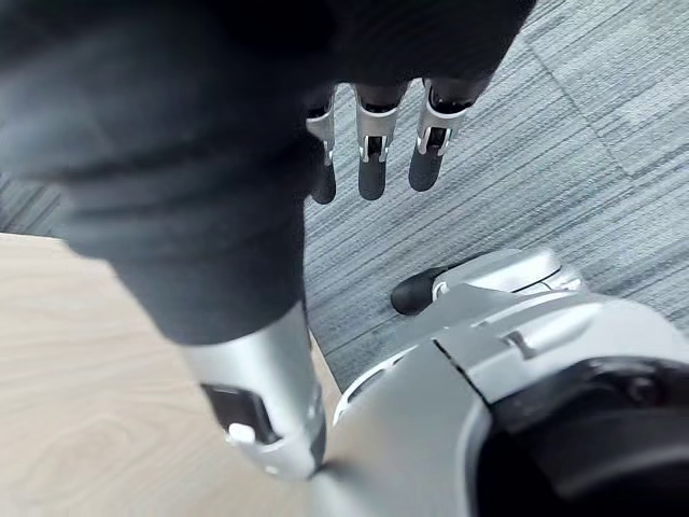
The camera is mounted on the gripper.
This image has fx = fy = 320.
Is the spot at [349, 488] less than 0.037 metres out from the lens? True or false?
false

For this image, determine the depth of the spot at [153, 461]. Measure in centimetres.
About 29.3 centimetres from the camera.

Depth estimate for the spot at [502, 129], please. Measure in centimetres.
It's 54.7 centimetres away.

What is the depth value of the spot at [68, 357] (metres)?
About 0.285 metres from the camera.

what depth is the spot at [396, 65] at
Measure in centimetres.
Somewhere near 7.4 centimetres.

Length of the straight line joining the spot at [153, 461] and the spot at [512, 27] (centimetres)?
Straight line: 37.5 centimetres.

